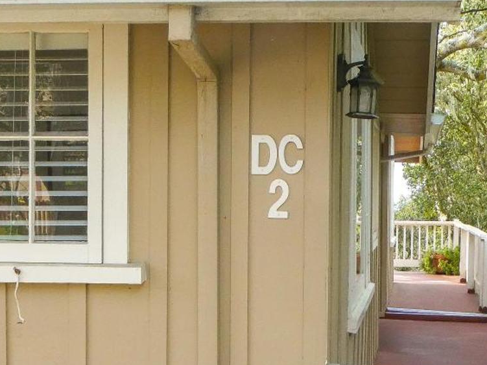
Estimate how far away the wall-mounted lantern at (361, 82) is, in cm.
353.5
